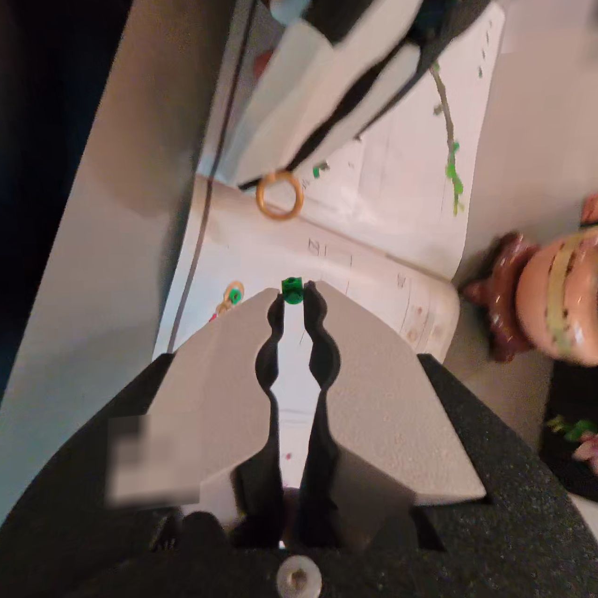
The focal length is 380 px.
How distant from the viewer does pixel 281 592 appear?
4.7 centimetres

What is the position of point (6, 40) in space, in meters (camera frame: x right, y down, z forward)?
(-0.135, -0.118, 0.182)

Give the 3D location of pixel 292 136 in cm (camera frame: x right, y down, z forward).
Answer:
(-0.2, -5.4, 13.1)

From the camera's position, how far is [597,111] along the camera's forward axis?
0.36 m

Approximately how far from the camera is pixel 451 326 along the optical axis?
0.25 meters

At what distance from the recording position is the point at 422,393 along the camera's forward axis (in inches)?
3.22

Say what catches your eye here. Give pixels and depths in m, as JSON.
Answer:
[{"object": "partly built potted plant model", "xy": [572, 309], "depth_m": 0.207}]

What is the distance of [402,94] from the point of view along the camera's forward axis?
177mm

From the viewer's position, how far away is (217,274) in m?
0.17

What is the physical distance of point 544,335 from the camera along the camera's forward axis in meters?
0.23

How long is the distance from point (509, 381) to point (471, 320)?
0.229 feet

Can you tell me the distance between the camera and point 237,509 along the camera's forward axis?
69mm

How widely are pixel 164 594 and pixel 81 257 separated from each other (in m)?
0.13
